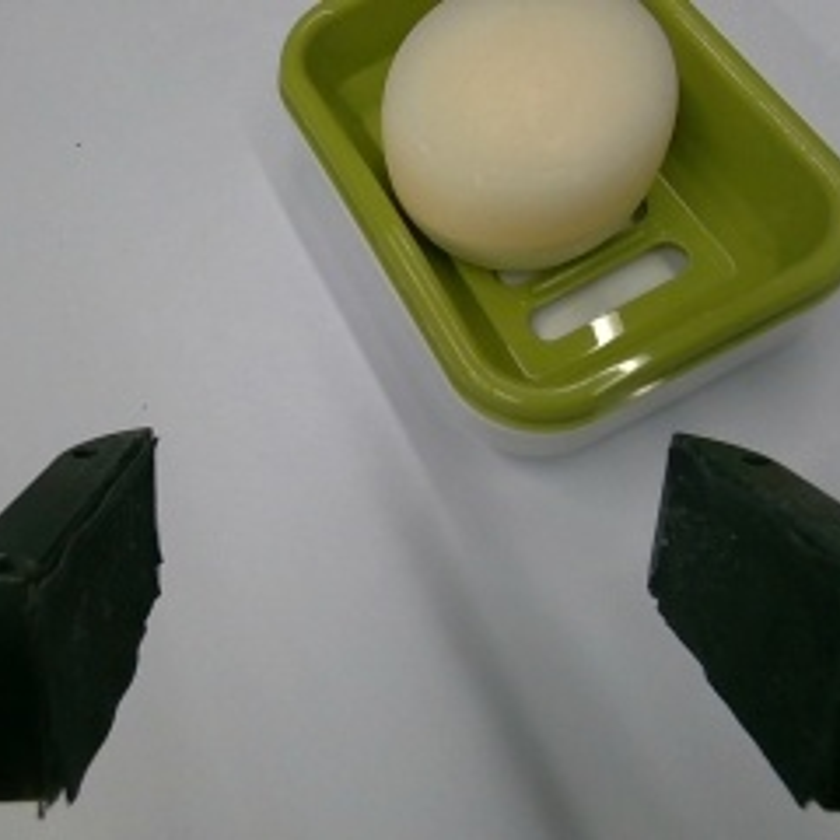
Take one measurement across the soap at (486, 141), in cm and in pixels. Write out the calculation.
Physical span: about 6.4 cm
Endpoints: (379, 141), (670, 141)
Span in the image = 670 - 379 = 291 px
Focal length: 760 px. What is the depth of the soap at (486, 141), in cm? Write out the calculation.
Depth = focal length * physical span / span in the image = 760 * 6.4 / 291 = 16.7 cm
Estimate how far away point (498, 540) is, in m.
0.178
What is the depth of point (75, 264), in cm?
22.9
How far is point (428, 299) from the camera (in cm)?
16.2
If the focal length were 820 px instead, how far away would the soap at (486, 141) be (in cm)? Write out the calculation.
Depth = focal length * physical span / span in the image = 820 * 6.4 / 291 = 18.0 cm
